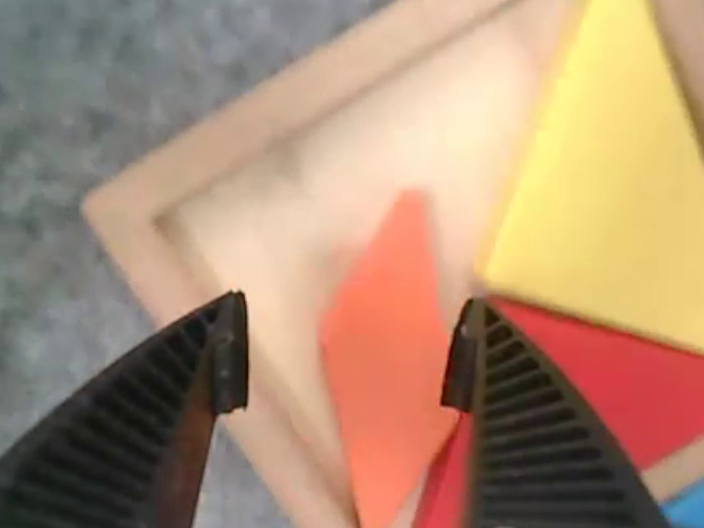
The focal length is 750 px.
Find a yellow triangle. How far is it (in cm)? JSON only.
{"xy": [629, 170], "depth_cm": 15.1}
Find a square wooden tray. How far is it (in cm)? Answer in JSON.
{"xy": [308, 96], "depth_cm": 14.4}
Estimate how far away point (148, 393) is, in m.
0.100
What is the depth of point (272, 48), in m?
0.149
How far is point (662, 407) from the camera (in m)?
0.160
